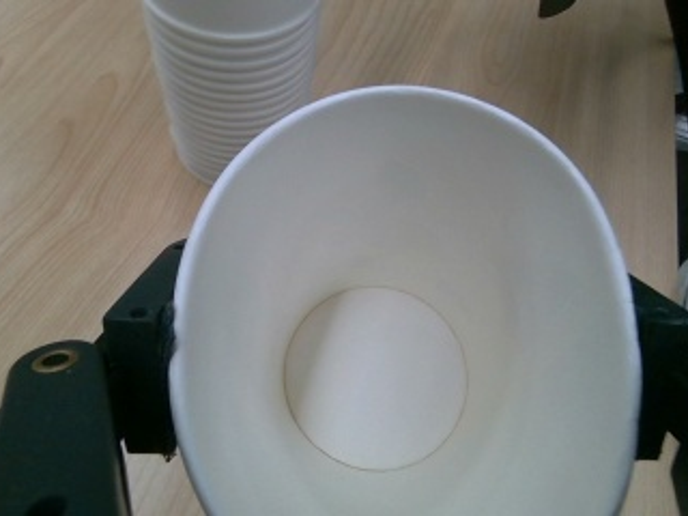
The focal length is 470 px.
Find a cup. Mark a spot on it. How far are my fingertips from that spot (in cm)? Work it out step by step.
Where the fingertips would meet: at (364, 289), depth ≈ 11.4 cm
Cup: at (407, 323), depth ≈ 12.6 cm
Ahead = object depth - fingertip depth = 12.6 - 11.4 = 1.2 cm
Right of the fingertips ≈ 1.3 cm
Down from the fingertips ≈ 1.0 cm
Straight-line distance = √(ahead² + right² + down²) = √(1.2² + 1.3² + 1.0²) = 2.0 cm
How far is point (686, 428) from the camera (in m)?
0.067
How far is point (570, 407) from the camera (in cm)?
7.6
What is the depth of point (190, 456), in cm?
6.6
